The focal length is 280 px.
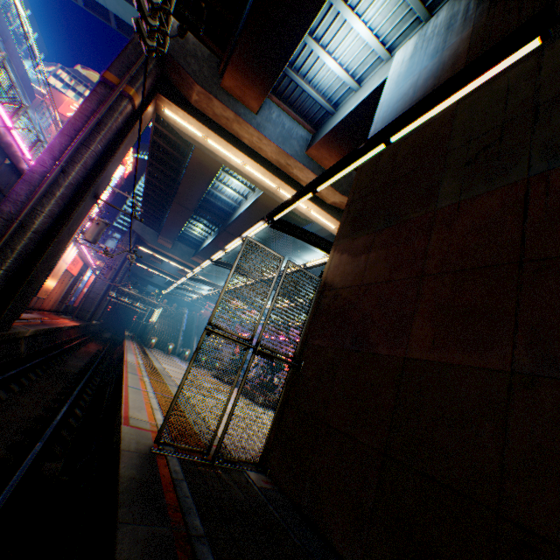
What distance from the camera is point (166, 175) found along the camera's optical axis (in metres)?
27.0

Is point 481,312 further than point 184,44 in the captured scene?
No

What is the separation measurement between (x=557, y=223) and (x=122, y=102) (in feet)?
50.0

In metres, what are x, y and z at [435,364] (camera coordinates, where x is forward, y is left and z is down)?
(4.17, -2.31, 1.26)

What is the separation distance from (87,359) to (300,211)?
56.9 ft

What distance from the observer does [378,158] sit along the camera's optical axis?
8453 mm

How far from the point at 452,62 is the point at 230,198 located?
2113cm

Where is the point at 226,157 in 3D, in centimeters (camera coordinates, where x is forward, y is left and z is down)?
(1639, 315, -720)

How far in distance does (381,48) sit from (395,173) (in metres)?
7.65

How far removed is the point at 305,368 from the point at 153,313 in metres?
43.2

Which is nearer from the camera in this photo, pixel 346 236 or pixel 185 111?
pixel 346 236

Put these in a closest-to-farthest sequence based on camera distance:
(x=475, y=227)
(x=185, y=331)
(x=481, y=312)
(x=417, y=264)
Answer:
(x=481, y=312) → (x=475, y=227) → (x=417, y=264) → (x=185, y=331)

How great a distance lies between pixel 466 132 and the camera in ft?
19.1

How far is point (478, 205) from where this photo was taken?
4.80 meters

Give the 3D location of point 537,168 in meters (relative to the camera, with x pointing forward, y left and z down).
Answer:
(4.22, -3.89, -1.68)

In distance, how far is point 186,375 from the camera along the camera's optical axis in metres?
5.87

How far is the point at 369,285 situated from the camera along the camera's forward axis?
20.3 ft

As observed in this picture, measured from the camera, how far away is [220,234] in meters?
31.2

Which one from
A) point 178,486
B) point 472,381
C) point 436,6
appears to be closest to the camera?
point 472,381

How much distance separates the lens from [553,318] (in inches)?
128

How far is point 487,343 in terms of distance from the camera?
12.2 ft

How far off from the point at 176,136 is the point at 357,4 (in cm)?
1502
